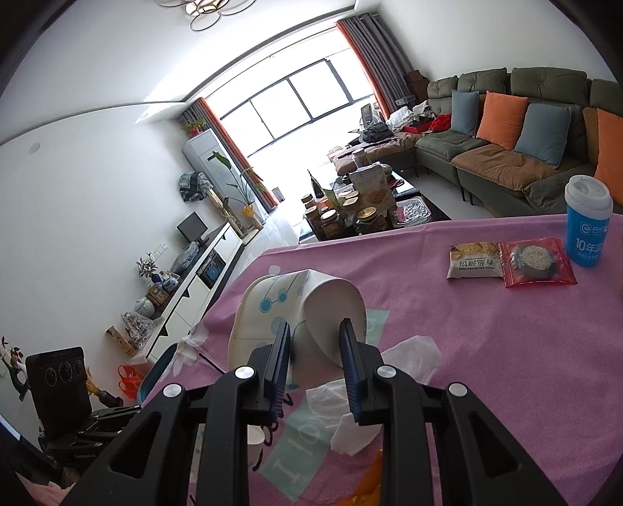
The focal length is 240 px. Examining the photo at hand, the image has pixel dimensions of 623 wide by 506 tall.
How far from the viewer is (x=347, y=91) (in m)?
3.622

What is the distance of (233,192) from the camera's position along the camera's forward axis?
3108 mm

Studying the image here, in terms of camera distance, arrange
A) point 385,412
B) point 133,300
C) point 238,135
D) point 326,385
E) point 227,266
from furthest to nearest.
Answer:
point 238,135 > point 227,266 > point 133,300 > point 326,385 > point 385,412

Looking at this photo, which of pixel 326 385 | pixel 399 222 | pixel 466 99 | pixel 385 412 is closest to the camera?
pixel 385 412

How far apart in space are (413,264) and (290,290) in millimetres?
166

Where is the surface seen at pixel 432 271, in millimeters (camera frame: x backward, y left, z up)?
(-222, -120, -1)

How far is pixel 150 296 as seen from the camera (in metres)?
1.710

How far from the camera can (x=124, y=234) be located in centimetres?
171.5

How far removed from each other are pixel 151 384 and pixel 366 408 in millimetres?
610

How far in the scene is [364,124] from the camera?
108.32 inches

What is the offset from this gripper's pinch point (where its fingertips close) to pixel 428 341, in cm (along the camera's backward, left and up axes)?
(-2.4, -8.2, -1.6)

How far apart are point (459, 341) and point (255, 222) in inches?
130.61

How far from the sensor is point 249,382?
0.072 metres

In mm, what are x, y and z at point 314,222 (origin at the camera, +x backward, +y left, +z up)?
(-1120, -1, 224)

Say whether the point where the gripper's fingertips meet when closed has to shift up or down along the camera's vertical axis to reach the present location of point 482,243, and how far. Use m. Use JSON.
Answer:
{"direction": "up", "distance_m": 0.063}

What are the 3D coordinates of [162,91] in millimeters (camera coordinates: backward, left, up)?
(-1820, 1804, 2132)

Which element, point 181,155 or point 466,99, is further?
point 181,155

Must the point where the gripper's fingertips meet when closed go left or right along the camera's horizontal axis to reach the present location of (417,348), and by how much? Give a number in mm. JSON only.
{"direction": "right", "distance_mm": 74}

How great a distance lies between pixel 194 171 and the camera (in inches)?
106.69

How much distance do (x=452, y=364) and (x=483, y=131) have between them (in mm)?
1766

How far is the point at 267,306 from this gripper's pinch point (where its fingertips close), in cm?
3.3

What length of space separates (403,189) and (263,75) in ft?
12.516

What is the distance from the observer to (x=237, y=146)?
10.349ft

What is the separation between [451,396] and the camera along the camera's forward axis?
60mm

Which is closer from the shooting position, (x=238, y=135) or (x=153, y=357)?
(x=153, y=357)

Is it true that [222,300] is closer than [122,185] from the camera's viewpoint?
Yes

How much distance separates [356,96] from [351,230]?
418.8cm
